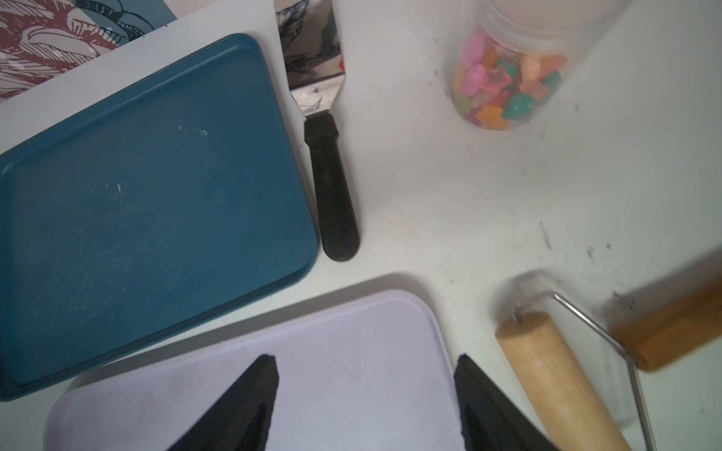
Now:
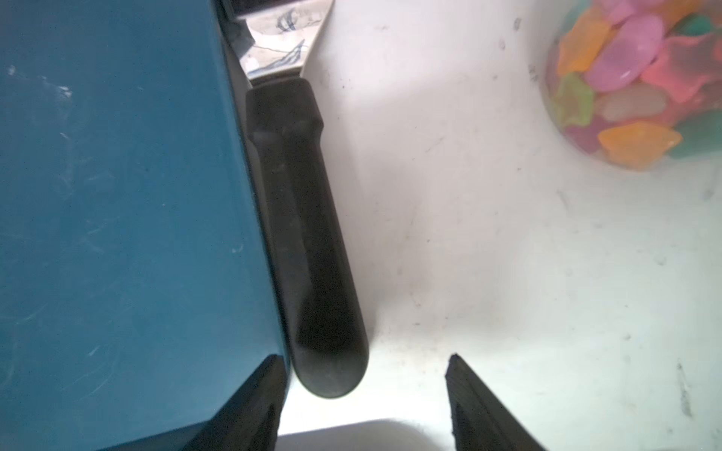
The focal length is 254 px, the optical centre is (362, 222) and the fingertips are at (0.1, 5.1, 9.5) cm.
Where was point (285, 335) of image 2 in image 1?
[316, 230]
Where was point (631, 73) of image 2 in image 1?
[476, 87]
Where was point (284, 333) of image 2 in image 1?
[315, 229]
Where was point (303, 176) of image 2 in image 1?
[331, 154]
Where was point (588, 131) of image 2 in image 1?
[472, 115]
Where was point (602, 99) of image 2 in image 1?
[470, 99]
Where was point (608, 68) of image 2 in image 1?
[467, 86]
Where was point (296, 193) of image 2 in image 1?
[328, 161]
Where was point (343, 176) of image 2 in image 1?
[351, 156]
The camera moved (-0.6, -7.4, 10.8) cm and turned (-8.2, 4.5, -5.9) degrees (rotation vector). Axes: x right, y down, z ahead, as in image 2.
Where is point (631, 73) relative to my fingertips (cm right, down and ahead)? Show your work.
In image 1: (476, 87)
Lens distortion: small
With the camera's turn undone = (476, 87) rotated by (8.2, -4.5, 5.9) degrees = (477, 55)
Parallax in x = 477 − 631 = -154 px
Pixels from centre = 477 − 362 = 115 px
Depth = (focal length × move right − pixels from centre × move ahead) / parallax = (254 × (-0.6) − 115 × 10.8) / (-154) = (-152.4 − 1242) / (-154) = -1394.4 / (-154) = 9.1 cm
Right of the camera ≈ 9.7 cm
Down from the camera ≈ -5.0 cm
Offset = (right, down, depth) − fingertips = (9.7, -5.0, 9.1) − (0.1, 5.1, 9.5) = (9.6, -10.1, -0.4) cm
Between the fingers? no
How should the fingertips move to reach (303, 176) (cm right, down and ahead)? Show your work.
In image 1: (331, 154)
Lens distortion: small, but non-square pixels can throw off triangulation
Estimated depth ≈ 10.4 cm
Right of the camera = (x − centre x) × depth / focal length = (303 − 362) × 10.4 / 254 = -2.4 cm
Down from the camera = (y − centre y) × depth / focal length = (176 − 222) × 10.4 / 254 = -1.9 cm
Offset = (right, down, depth) − fingertips = (-2.4, -1.9, 10.4) − (0.1, 5.1, 9.5) = (-2.5, -7.0, 0.9) cm
Between the fingers? no
